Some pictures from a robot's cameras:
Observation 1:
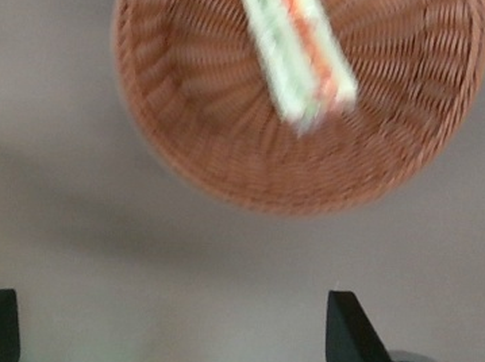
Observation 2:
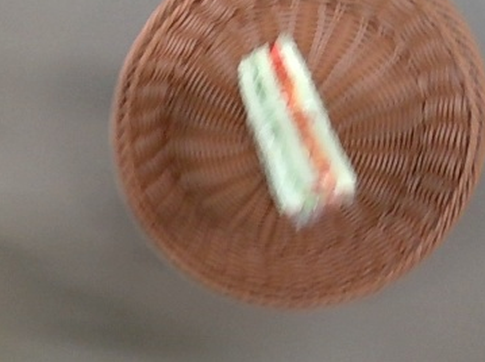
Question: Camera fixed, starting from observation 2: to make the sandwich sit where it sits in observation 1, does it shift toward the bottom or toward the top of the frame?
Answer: Toward the top

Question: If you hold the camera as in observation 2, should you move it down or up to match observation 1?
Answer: Down

